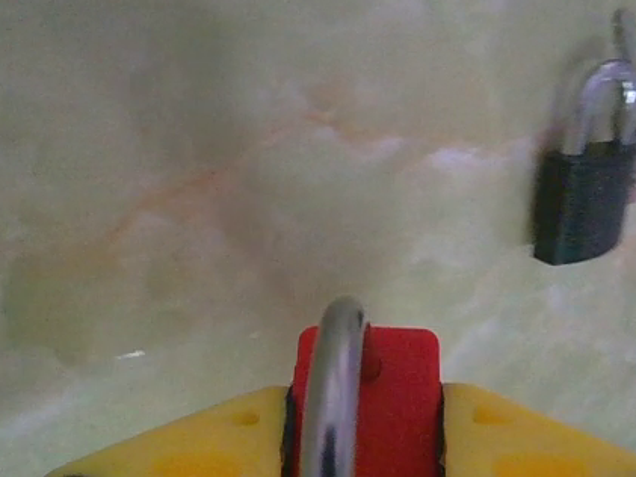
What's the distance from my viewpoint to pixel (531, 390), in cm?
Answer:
18.5
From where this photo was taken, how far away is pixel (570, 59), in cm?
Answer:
13.9
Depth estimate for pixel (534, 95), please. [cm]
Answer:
13.6
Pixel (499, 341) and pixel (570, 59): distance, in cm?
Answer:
7.8
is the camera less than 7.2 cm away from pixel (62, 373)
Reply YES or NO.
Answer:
NO
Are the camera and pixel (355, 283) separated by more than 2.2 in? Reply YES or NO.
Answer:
YES
